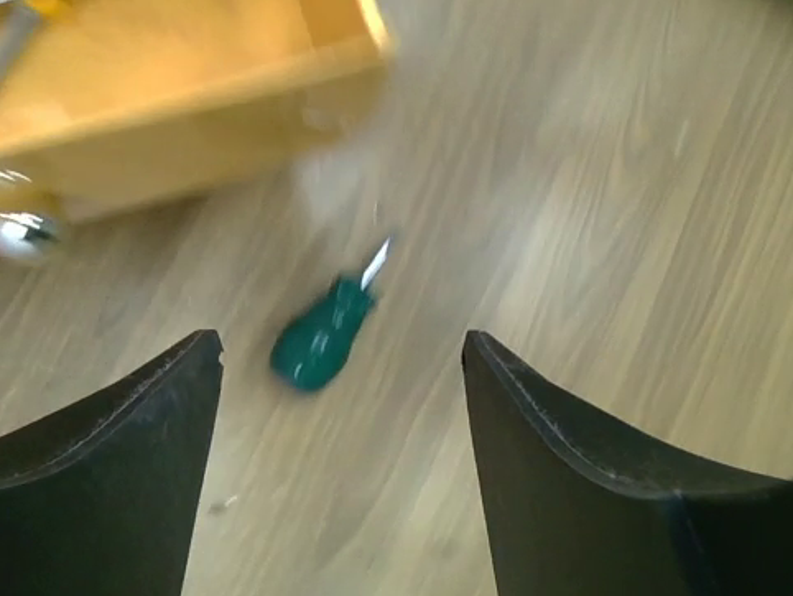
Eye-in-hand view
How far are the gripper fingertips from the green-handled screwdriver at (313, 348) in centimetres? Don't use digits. Fifteen centimetres
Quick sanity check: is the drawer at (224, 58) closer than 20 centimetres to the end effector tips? Yes
